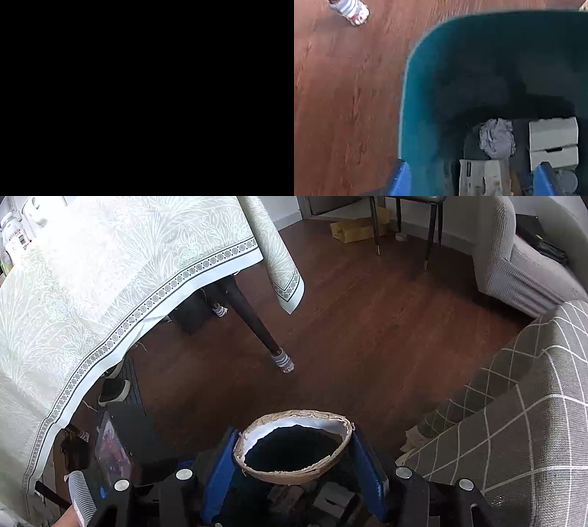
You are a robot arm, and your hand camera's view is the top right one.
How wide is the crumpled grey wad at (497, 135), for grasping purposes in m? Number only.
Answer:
0.055
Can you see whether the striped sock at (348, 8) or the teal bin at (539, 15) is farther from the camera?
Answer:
striped sock
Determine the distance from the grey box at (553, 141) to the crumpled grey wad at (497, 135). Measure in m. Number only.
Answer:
0.085
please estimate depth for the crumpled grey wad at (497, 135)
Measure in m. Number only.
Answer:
0.450
